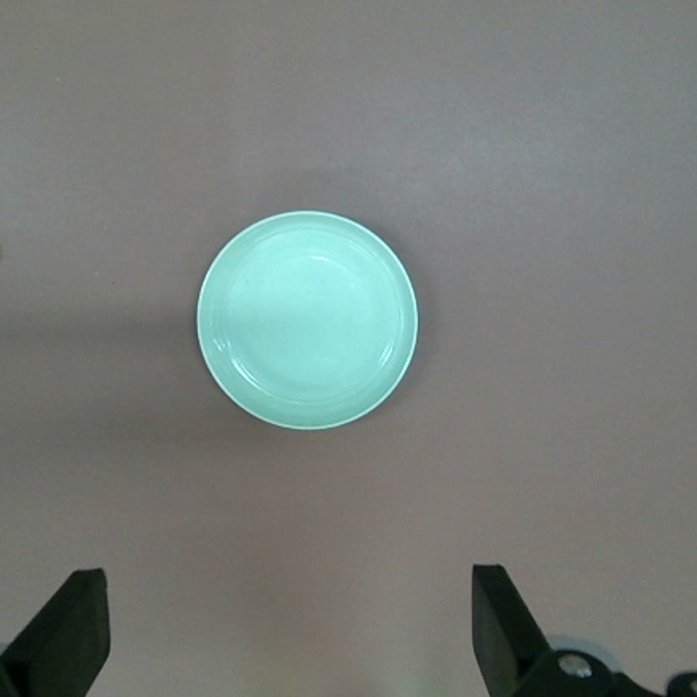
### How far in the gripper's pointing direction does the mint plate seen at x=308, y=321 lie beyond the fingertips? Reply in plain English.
The remaining forward travel before the fingers are even with the mint plate is 0.418 m.

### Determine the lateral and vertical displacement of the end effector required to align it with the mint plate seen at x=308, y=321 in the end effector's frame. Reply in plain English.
To center the mint plate seen at x=308, y=321 on the tool axis, the gripper moves 0.006 m to the left and 0.042 m up.

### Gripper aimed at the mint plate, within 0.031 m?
no

